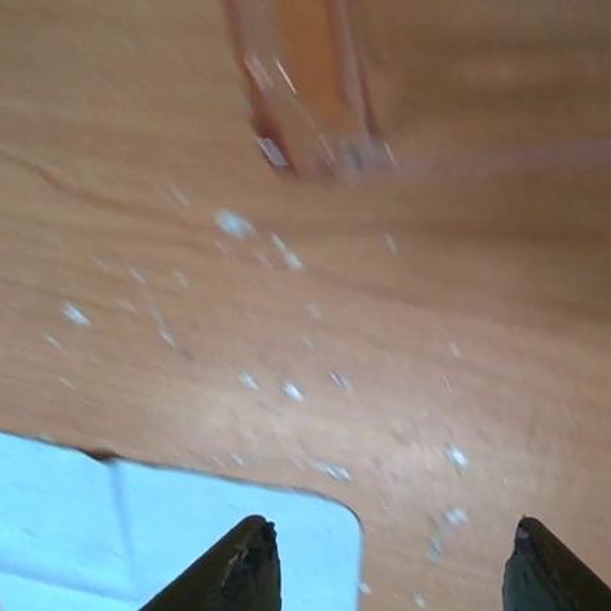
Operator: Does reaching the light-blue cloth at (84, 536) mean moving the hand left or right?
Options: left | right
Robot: left
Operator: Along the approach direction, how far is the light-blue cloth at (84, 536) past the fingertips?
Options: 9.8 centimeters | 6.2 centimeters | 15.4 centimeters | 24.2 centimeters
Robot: 6.2 centimeters
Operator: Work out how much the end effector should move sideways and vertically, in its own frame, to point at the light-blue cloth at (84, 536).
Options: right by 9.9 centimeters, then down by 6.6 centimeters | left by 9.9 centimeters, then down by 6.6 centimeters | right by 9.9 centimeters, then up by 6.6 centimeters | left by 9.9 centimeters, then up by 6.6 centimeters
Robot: left by 9.9 centimeters, then down by 6.6 centimeters
